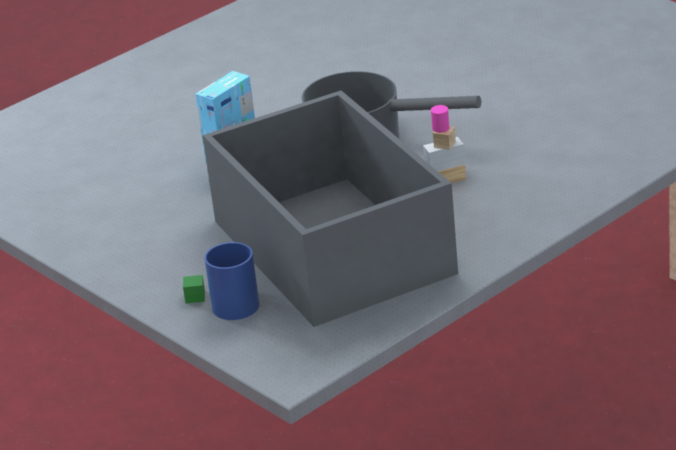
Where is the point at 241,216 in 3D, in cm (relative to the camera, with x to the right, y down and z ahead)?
(-15.8, -1.4, 324.0)

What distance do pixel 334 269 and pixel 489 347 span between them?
5.200 ft

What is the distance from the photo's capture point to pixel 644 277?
476.8cm

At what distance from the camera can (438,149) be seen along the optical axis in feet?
11.10

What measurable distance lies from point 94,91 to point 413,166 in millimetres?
908

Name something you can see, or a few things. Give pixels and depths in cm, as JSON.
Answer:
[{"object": "cube", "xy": [193, 289], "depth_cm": 316.1}, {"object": "cylinder", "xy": [440, 119], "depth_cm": 335.8}]

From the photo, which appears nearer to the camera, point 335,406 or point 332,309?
point 332,309

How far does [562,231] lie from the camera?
3252mm

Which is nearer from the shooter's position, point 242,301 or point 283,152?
point 242,301

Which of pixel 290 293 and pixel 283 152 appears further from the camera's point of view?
pixel 283 152

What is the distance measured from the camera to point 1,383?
4644mm

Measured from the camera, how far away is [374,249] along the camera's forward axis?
10.080 feet

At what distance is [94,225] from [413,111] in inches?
25.32

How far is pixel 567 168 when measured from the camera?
134.73 inches

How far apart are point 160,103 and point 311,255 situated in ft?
2.80

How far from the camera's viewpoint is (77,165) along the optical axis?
3.59 meters

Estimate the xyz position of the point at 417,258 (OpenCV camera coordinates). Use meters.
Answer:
(0.125, 0.053, 3.120)

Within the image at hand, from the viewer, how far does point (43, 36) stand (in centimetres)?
622.2
